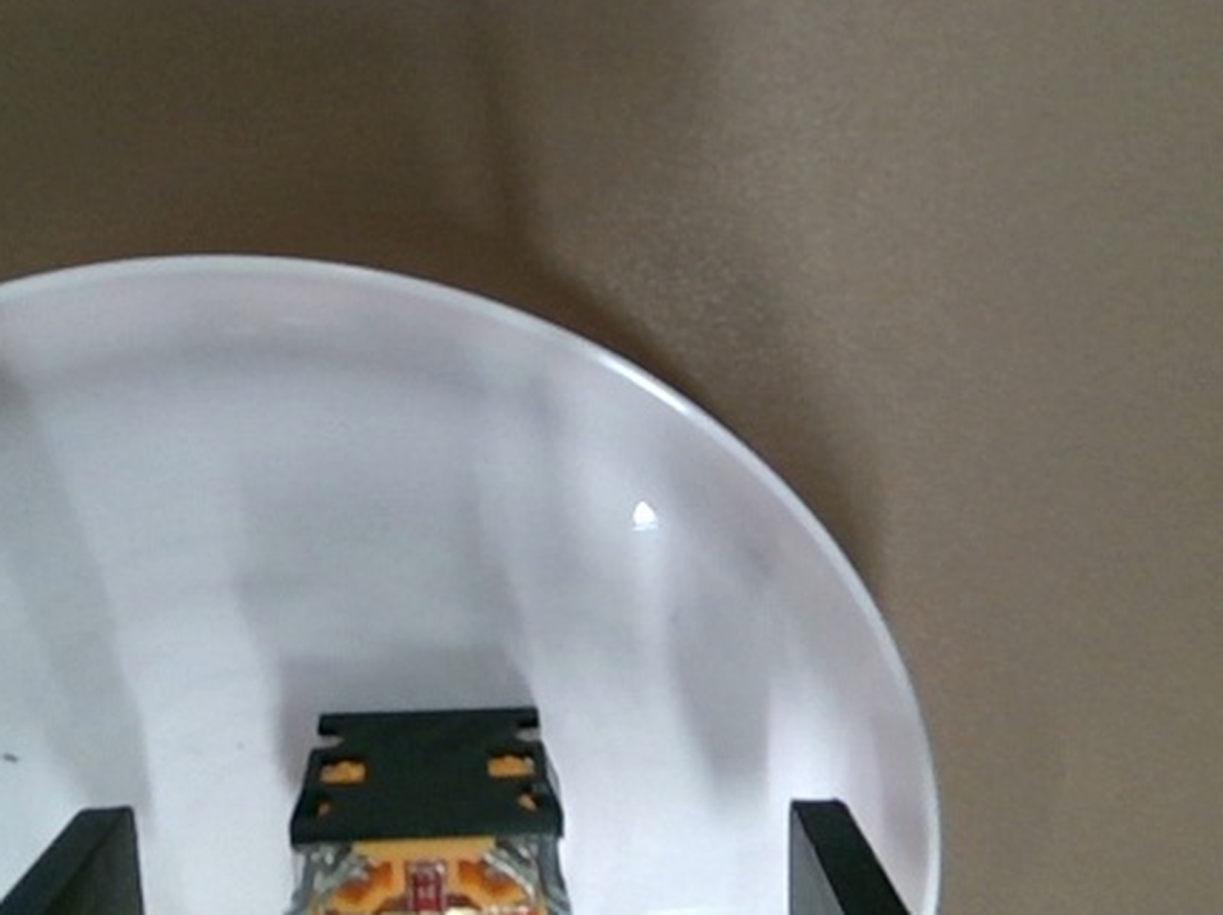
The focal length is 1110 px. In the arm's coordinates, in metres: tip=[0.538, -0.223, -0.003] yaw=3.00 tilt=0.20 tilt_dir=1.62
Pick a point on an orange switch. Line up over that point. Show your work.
Orange switch: pixel (423, 873)
Where the gripper would land: (464, 822)
Gap right in the image ≈ -0.004 m
Gap up in the image ≈ 0.016 m (as if seen from straight overhead; perspective puts the point's pixel below the landing spot)
Image right, in the arm's axes = (cos(yaw), sin(yaw)) = (cos(3.00), sin(3.00)) = (-0.990, 0.141)
Image up, in the arm's axes = (-sin(yaw), cos(yaw)) = (-0.141, -0.990)
Move = gap right · image right + gap up · image up = -0.004 · (-0.990, 0.141) + 0.016 · (-0.141, -0.990) = (0.002, -0.016) m
New position = tip + move = (0.538, -0.223) + (0.002, -0.016) = (0.540, -0.239) m
Distance to move = √(0.002² + (-0.016)²) = 0.016 m
Already lined up (within 0.02 m)? 0.016 < 0.02, so yes
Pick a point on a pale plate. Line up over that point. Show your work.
Pale plate: pixel (189, 474)
Where the gripper would land: (464, 822)
Gap right in the image ≈ -0.034 m
Gap up in the image ≈ 0.057 m
Image right, in the arm's axes = (cos(yaw), sin(yaw)) = (cos(3.00), sin(3.00)) = (-0.990, 0.141)
Image up, in the arm's axes = (-sin(yaw), cos(yaw)) = (-0.141, -0.990)
Move = gap right · image right + gap up · image up = -0.034 · (-0.990, 0.141) + 0.057 · (-0.141, -0.990) = (0.026, -0.061) m
New position = tip + move = (0.538, -0.223) + (0.026, -0.061) = (0.564, -0.284) m
Distance to move = √(0.026² + (-0.061)²) = 0.066 m
Already lined up (within 0.02 m)? 0.066 ≥ 0.02, so no
